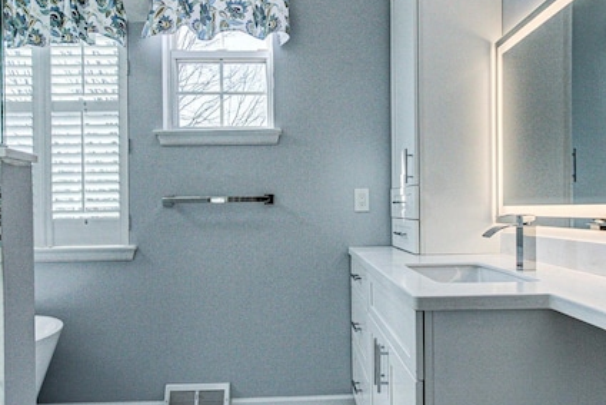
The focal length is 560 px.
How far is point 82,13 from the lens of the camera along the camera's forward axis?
9.00 ft

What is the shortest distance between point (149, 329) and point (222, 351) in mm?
379

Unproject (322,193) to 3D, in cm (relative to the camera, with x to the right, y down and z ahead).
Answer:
(10, -4, 283)

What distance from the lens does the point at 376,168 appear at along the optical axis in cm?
284

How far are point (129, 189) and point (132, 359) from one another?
85cm

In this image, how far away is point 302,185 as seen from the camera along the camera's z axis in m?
2.83

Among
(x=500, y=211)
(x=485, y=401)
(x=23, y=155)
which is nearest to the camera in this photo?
(x=485, y=401)

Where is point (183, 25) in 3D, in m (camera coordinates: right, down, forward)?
(-0.57, -0.85, 2.70)

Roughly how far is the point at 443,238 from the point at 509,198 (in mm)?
322

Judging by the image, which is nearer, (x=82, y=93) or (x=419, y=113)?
(x=419, y=113)

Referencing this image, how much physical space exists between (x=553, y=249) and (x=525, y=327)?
59 centimetres

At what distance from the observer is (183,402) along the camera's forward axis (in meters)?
2.77

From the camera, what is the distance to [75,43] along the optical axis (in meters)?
2.80

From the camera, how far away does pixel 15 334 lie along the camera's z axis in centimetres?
167

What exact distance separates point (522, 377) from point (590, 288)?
0.28 m

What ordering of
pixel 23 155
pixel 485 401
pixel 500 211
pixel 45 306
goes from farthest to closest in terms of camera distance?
pixel 45 306 > pixel 500 211 > pixel 23 155 > pixel 485 401

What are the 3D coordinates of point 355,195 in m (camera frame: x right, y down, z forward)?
(0.27, -0.04, 2.83)

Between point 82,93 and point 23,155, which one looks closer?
point 23,155

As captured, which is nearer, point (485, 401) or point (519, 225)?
point (485, 401)

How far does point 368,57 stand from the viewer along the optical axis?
9.27 feet

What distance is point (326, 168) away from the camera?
111 inches

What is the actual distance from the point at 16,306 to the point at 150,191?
1192 mm

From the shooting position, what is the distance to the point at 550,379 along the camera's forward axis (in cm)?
135
